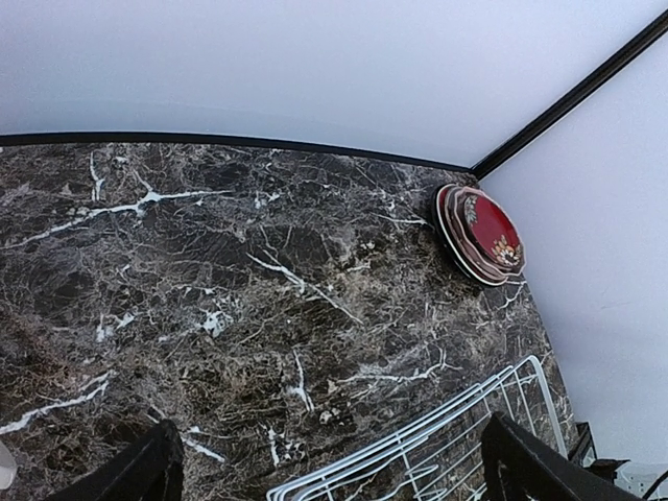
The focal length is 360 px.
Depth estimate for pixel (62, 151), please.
13.2 in
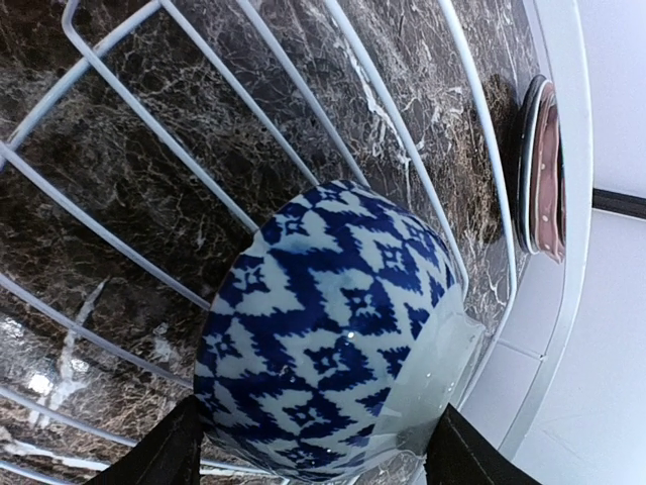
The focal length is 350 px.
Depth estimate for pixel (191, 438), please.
2.7 in
